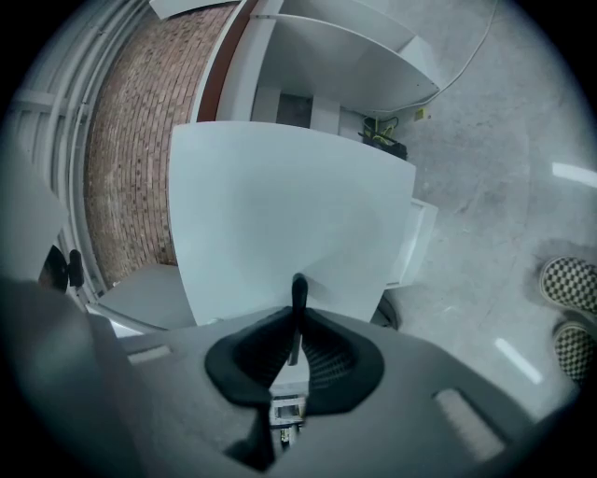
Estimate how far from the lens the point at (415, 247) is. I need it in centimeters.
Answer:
42.2 centimeters.
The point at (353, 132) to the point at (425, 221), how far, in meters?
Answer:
0.633 meters.
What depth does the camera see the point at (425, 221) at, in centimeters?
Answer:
39.3 centimeters.
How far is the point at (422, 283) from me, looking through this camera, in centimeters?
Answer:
43.9 centimeters.
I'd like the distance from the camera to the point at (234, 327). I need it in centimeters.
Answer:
7.1 centimeters.
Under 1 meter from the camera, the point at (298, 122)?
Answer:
Yes.
